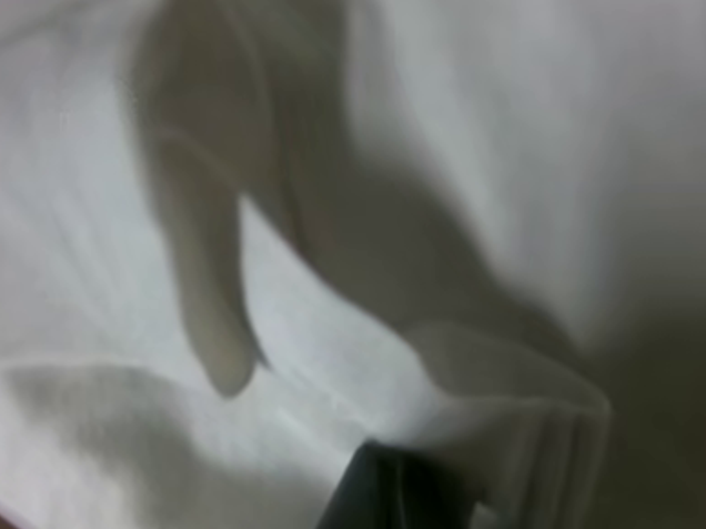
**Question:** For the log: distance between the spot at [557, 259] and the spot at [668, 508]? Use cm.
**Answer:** It's about 4.0 centimetres.

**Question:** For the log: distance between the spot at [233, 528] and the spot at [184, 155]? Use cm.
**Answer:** It's about 7.5 centimetres.

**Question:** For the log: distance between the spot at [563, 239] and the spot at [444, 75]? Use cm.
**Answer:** It's about 3.2 centimetres.

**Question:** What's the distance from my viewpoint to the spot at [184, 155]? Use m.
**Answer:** Its depth is about 0.116 metres.

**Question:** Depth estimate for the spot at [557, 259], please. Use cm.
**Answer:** It's roughly 8.9 centimetres from the lens.

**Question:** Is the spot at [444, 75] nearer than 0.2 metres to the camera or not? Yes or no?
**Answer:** yes

